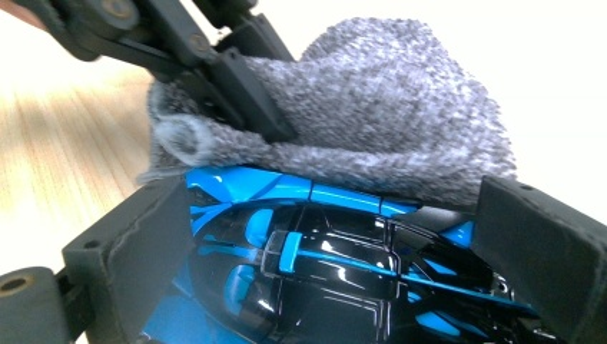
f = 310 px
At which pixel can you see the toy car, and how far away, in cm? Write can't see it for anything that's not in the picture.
<322, 264>, 7.9 cm
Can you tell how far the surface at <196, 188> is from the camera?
10.5 cm
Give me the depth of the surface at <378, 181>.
10.3 cm
